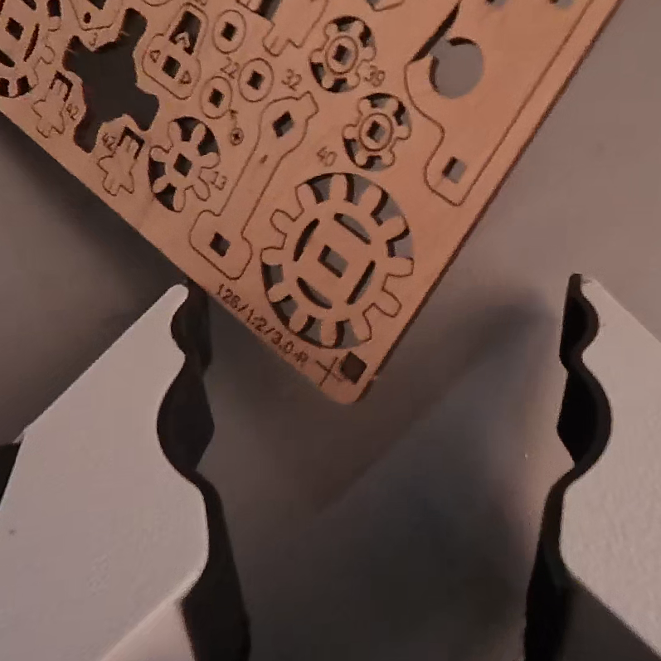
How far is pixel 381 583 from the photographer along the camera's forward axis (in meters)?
0.137

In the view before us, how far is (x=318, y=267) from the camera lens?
12.7cm

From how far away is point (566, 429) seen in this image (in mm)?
106

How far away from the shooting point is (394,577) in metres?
0.137

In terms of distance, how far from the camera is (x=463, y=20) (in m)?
0.107

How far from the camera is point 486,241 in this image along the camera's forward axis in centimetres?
16.1

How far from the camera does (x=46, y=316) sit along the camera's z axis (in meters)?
0.157

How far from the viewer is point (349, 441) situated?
0.147 metres
